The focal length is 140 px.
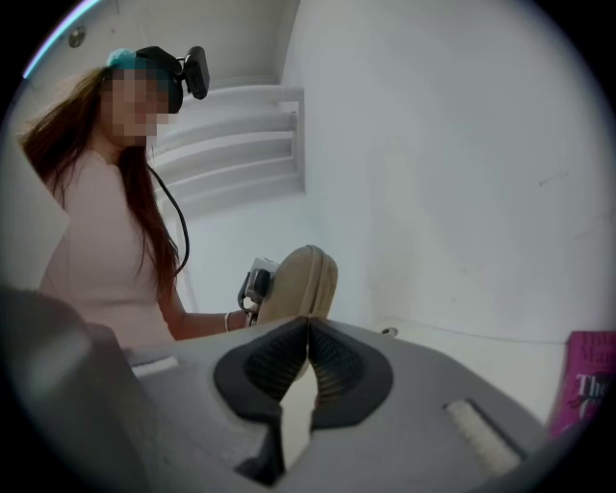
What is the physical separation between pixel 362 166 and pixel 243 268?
35.96 inches

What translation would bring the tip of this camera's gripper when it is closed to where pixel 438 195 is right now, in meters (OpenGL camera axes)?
(0.330, 0.175, -0.172)

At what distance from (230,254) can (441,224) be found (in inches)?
43.00

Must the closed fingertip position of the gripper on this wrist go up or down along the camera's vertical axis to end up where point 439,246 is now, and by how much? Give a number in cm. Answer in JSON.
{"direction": "up", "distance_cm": 5.1}

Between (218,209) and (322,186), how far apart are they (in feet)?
2.49

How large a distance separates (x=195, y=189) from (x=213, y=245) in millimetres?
488

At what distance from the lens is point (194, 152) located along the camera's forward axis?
0.81 meters

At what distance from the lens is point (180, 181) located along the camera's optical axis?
2.997 feet

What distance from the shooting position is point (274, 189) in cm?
106.8

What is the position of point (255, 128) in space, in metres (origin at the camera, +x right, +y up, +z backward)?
(-0.359, 0.800, -0.808)

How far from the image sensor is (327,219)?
84.9 centimetres

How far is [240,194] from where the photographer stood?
1.01 m

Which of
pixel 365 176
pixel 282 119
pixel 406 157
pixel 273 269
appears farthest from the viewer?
pixel 282 119

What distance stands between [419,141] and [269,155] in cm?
114.3

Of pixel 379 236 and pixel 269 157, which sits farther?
pixel 269 157

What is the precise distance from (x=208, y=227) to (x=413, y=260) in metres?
1.18

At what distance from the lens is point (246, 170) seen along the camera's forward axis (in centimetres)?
105.0

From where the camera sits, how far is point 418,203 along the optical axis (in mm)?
338

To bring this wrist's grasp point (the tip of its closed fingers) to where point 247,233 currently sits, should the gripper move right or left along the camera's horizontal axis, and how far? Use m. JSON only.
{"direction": "left", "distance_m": 0.416}

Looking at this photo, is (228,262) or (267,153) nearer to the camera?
(228,262)

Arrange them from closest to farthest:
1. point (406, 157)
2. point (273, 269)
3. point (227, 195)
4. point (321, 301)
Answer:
point (321, 301) < point (273, 269) < point (406, 157) < point (227, 195)

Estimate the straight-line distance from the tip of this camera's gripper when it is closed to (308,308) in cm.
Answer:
2.0

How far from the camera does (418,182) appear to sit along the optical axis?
12.59 inches

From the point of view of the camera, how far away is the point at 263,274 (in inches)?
5.68

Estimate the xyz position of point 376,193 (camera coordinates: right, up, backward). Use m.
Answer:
(0.243, 0.184, -0.470)

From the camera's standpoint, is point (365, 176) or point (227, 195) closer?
point (365, 176)

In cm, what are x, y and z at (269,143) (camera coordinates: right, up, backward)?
(-30.7, 82.0, -101.9)
